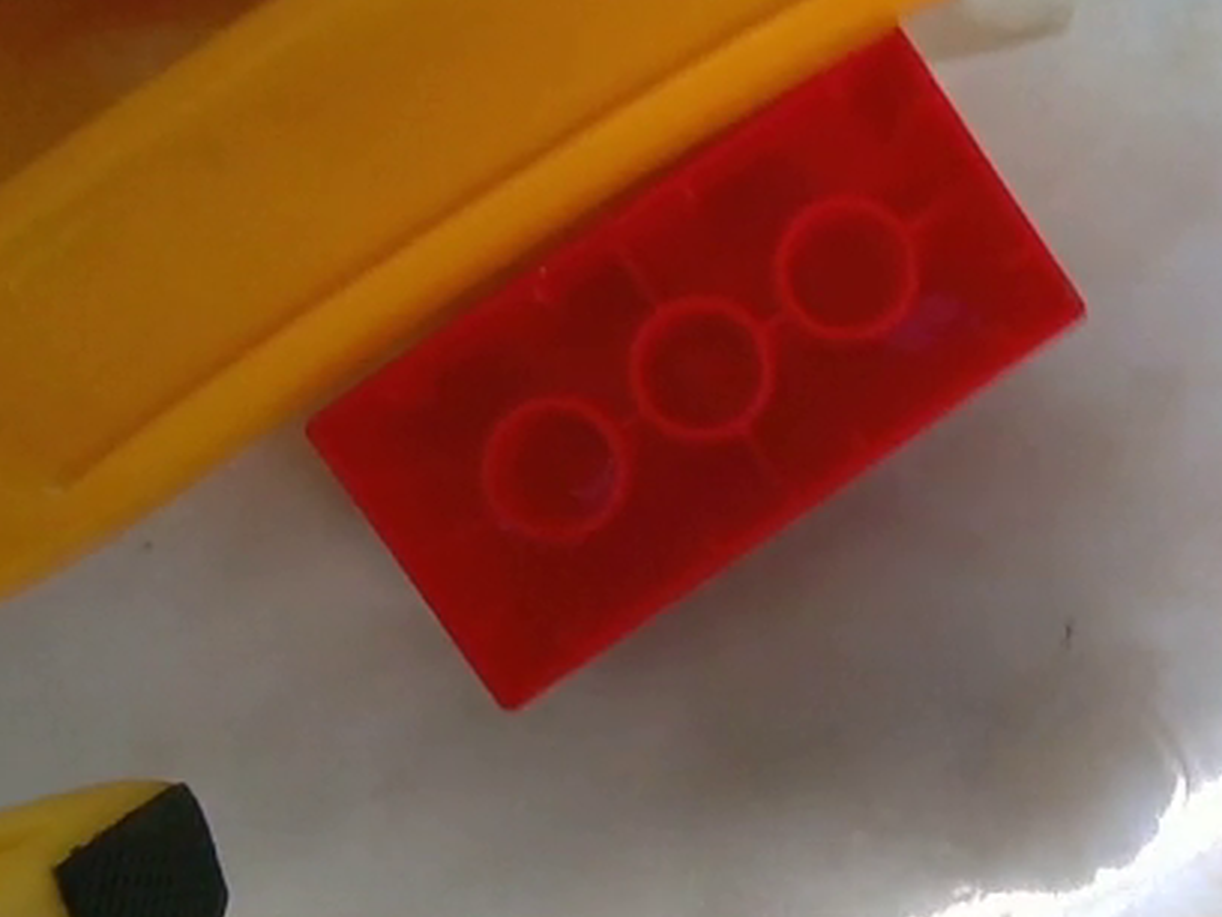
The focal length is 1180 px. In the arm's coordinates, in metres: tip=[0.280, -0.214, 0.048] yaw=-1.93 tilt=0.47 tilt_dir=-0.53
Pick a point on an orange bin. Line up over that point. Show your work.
Orange bin: at (444, 82)
Spot straight below the gripper: (761, 732)
Error right in the image ≈ -0.027 m
Error up in the image ≈ 0.059 m
Image right, in the arm's axes = (cos(yaw), sin(yaw)) = (cos(-1.93), sin(-1.93)) = (-0.352, -0.936)
Image up, in the arm's axes = (-sin(yaw), cos(yaw)) = (0.936, -0.352)
Move = error right * image right + error up * image up = -0.027 * (-0.352, -0.936) + 0.059 * (0.936, -0.352) = (0.065, 0.005) m
Target = tip + move = (0.280, -0.214) + (0.065, 0.005) = (0.345, -0.209) m
Length of the move = sqrt(0.065^2 + 0.005^2) = 0.065 m
Already lined up (within 0.02 m)? 0.065 >= 0.02, so no
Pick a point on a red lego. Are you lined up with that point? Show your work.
Red lego: at (696, 367)
Spot straight below the gripper: (761, 732)
Error right in the image ≈ -0.008 m
Error up in the image ≈ 0.039 m
Image right, in the arm's axes = (cos(yaw), sin(yaw)) = (cos(-1.93), sin(-1.93)) = (-0.352, -0.936)
Image up, in the arm's axes = (-sin(yaw), cos(yaw)) = (0.936, -0.352)
Move = error right * image right + error up * image up = -0.008 * (-0.352, -0.936) + 0.039 * (0.936, -0.352) = (0.039, -0.006) m
Target = tip + move = (0.280, -0.214) + (0.039, -0.006) = (0.319, -0.220) m
Length of the move = sqrt(0.039^2 + (-0.006)^2) = 0.039 m
Lined up (within 0.02 m)? 0.039 >= 0.02, so no
